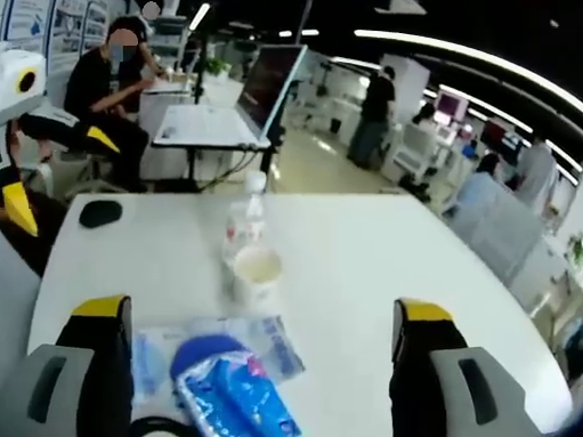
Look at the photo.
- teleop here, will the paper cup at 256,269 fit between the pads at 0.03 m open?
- Nope
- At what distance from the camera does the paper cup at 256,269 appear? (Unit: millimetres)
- ~335 mm
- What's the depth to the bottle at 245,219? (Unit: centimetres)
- ~35.2 cm
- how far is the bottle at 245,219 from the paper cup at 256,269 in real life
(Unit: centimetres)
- ~7.5 cm
